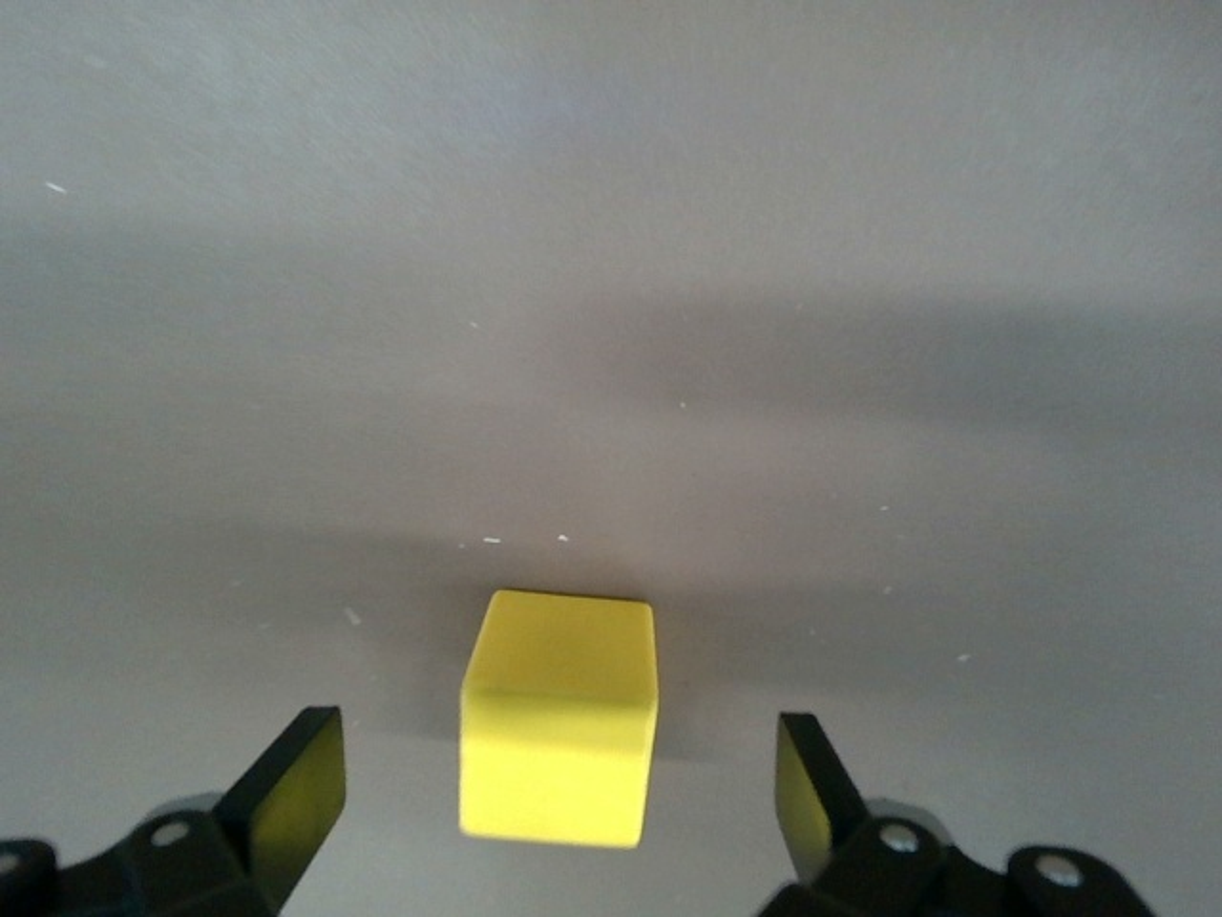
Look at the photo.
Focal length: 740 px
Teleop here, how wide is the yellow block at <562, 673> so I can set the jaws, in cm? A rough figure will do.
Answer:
Looks like 5 centimetres.
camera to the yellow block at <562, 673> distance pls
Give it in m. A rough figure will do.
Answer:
That's 0.19 metres.
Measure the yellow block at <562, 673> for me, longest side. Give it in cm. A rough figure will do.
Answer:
I'd guess 7 centimetres.
